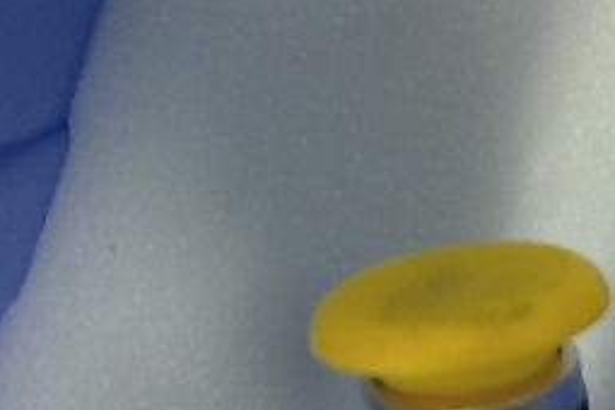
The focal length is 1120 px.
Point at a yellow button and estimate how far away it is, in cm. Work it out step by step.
Position in the image: (466, 324)
Edges: (311, 341), (604, 312)
Size in the image = sqrt((604 - 311)^2 + (341 - 312)^2) = 294 px
Actual size ≈ 4.1 cm
Distance from the camera = focal length * actual size / size in the image = 1120 * 4.1 / 294 = 15.6 cm
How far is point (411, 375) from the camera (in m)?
0.15
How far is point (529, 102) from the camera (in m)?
0.20
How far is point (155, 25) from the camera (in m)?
0.19
